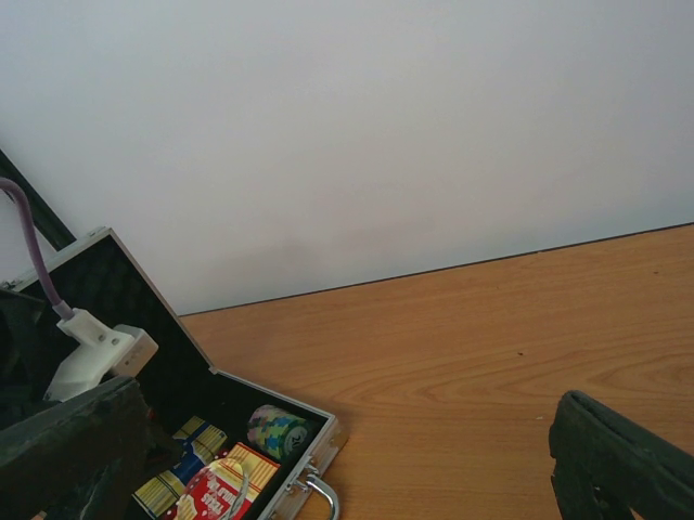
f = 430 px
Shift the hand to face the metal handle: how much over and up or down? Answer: The offset is 0.029 meters left and 0.241 meters down.
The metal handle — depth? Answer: Maybe 0.336 meters.
